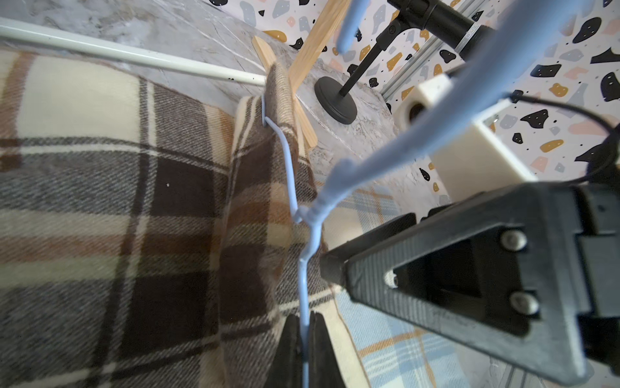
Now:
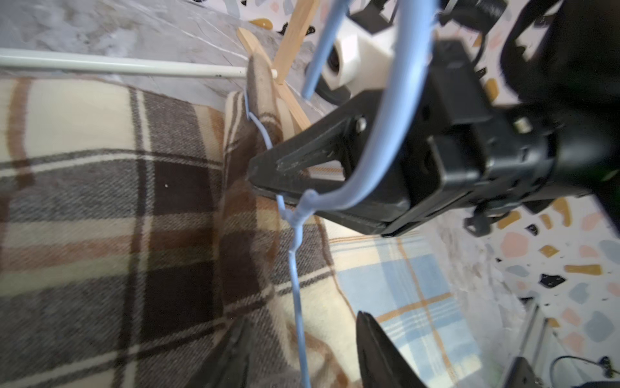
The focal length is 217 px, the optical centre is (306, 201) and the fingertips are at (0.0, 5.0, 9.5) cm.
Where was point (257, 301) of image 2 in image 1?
[262, 324]
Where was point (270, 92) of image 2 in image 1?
[290, 103]
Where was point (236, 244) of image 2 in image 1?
[243, 258]
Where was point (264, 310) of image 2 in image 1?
[270, 335]
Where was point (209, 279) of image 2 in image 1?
[203, 292]
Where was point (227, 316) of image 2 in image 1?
[221, 337]
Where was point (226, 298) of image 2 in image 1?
[224, 316]
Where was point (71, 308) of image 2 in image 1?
[42, 313]
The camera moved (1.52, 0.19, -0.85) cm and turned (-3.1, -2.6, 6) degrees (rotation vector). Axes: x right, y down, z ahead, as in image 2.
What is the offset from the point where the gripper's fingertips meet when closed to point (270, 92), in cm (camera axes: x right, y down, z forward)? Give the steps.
Match in image 1: (290, 103)
Lens distortion: small, but non-square pixels can throw off triangulation
Estimated depth ≈ 17.8 cm
Right of the camera ≈ -3.0 cm
Down from the camera ≈ -8.4 cm
Offset = (right, down, depth) - fingertips = (-3.0, -8.4, 17.8) - (0.0, 5.0, 9.5) = (-3.0, -13.4, 8.3) cm
Between the fingers? no
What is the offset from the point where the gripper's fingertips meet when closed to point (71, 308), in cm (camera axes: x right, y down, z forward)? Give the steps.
Match in image 1: (42, 313)
Lens distortion: small, but non-square pixels can throw off triangulation
Estimated depth ≈ 12.5 cm
Right of the camera ≈ -13.6 cm
Down from the camera ≈ 5.7 cm
Offset = (right, down, depth) - fingertips = (-13.6, 5.7, 12.5) - (0.0, 5.0, 9.5) = (-13.6, 0.7, 3.0) cm
Between the fingers? no
